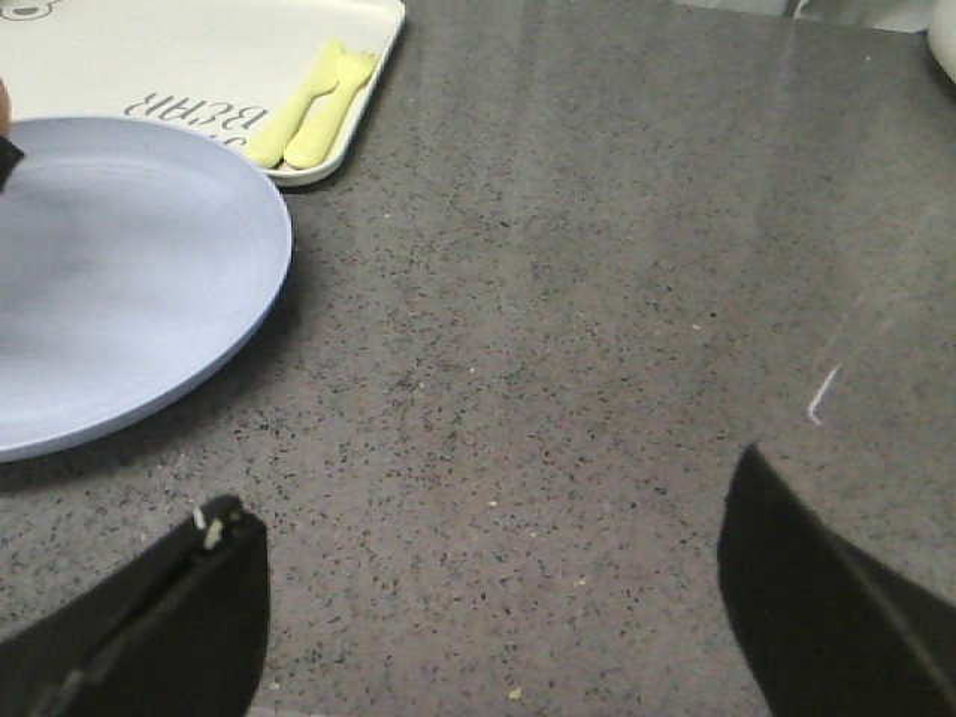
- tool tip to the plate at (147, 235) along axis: 28.1 centimetres
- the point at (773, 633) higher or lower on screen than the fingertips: lower
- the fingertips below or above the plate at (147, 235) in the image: below
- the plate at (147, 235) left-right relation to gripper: left
